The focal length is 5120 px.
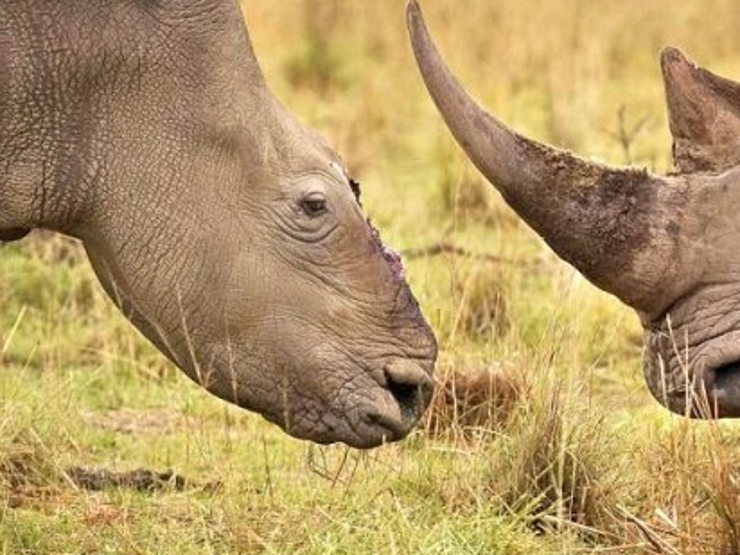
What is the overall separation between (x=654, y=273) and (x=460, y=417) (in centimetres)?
300

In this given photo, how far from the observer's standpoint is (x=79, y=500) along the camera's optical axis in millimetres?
13717

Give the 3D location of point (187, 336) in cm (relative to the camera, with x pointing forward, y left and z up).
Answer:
(1176, 42, -14)

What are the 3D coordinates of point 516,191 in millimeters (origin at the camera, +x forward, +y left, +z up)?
(11671, -333, 196)

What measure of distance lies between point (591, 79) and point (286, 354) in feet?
48.7

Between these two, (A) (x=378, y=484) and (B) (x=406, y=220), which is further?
(B) (x=406, y=220)

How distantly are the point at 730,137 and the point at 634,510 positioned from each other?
1405 millimetres

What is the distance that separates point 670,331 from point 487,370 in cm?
347

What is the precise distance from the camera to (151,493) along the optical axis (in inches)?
550

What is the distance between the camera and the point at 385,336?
1177 centimetres

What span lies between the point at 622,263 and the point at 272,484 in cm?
192

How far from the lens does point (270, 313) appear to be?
11703 millimetres

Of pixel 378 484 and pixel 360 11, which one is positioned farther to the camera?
pixel 360 11

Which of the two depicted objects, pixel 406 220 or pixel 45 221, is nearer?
pixel 45 221

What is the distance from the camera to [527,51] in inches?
1156

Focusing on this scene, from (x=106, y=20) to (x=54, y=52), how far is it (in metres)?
0.17

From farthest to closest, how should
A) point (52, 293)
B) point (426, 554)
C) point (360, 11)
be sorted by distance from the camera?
1. point (360, 11)
2. point (52, 293)
3. point (426, 554)

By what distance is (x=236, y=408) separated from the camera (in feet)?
52.4

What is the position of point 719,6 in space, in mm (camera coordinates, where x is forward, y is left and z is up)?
(33932, -2313, 1796)

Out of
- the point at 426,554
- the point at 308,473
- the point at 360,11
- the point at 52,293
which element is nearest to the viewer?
the point at 426,554

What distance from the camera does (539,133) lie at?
25137 millimetres

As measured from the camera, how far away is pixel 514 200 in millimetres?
11710

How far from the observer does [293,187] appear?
11.8m
